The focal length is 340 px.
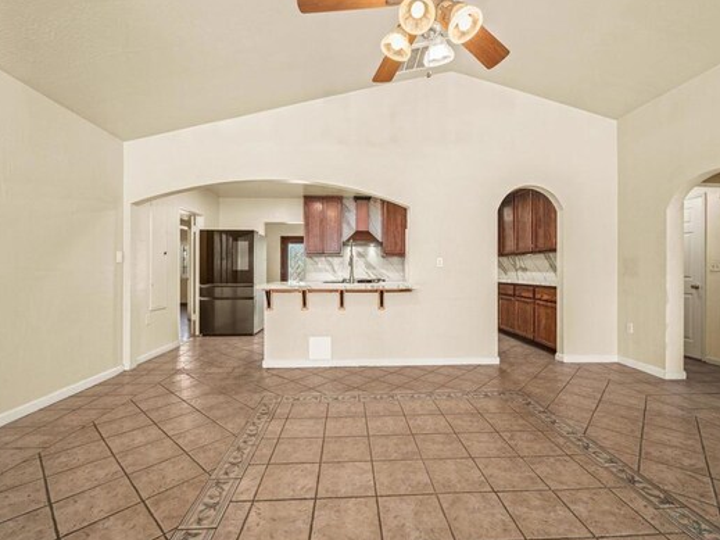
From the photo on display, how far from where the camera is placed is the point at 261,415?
284 centimetres

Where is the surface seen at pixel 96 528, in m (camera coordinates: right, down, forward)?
(-1.23, 1.21, 1.62)

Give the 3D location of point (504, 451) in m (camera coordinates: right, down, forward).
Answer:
(0.96, 1.20, 2.23)

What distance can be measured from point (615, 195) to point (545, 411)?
3.18 metres

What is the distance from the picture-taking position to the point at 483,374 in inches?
153

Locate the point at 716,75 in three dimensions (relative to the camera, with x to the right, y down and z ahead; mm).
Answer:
(3373, -1833, 3137)

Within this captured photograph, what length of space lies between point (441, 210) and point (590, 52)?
2136mm

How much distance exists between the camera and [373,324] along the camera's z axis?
4.30m

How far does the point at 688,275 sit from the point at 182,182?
669 cm

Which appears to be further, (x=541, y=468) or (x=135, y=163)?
(x=135, y=163)

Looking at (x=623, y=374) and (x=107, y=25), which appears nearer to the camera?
(x=107, y=25)

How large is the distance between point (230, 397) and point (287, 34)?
10.9 ft

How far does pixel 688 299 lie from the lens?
14.8ft

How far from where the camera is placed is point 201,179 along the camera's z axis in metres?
4.18

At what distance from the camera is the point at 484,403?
305 cm

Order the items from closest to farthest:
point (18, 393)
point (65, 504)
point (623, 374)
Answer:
1. point (65, 504)
2. point (18, 393)
3. point (623, 374)

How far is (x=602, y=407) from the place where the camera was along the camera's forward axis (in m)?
2.91

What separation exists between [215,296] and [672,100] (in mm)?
6990

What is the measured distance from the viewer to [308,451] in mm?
2268

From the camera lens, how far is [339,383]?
11.9ft

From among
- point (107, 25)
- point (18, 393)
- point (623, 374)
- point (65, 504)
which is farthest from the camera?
point (623, 374)

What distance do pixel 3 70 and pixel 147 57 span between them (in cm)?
104

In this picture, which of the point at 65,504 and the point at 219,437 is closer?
the point at 65,504
